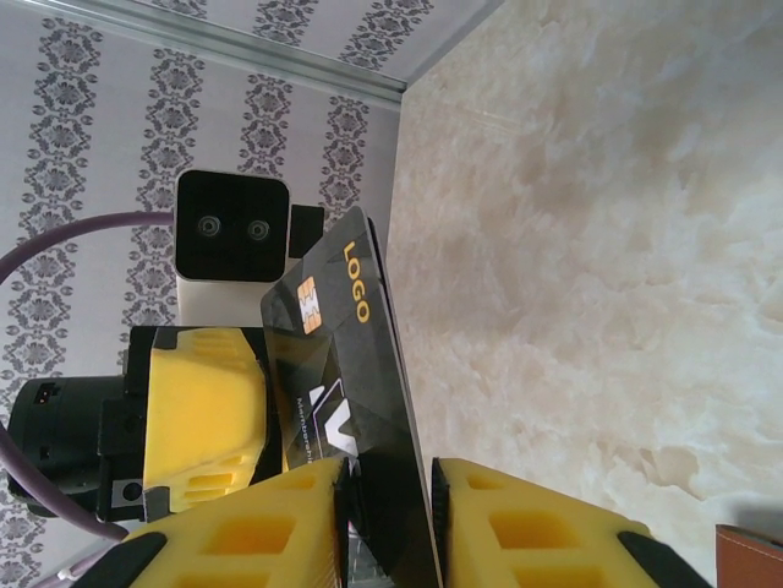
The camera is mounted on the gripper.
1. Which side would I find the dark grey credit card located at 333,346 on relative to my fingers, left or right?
left
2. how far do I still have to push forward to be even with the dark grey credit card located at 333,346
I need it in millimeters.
approx. 17 mm
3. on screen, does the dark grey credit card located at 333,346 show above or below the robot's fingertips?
above
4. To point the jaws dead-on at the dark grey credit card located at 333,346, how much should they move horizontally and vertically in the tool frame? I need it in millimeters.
left: 13 mm; up: 20 mm
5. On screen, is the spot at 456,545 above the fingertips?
no
